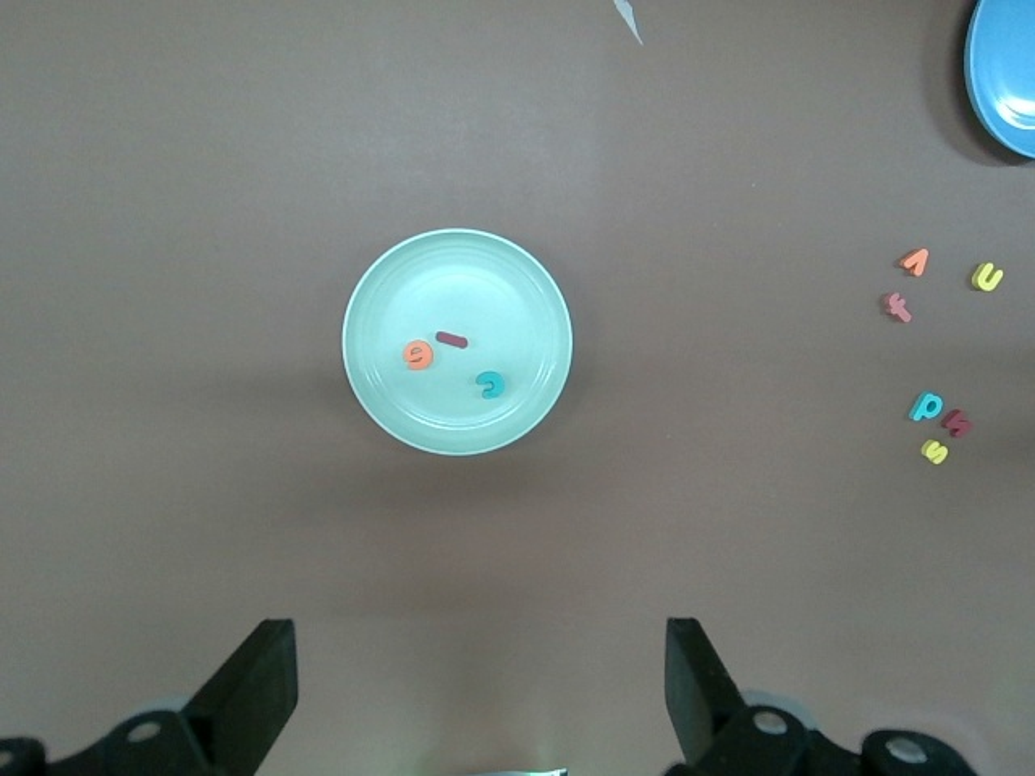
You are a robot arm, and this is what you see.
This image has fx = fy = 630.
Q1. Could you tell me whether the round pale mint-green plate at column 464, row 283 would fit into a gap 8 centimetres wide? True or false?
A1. false

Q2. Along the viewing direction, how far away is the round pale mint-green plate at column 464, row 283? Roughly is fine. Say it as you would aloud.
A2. fifty-five centimetres

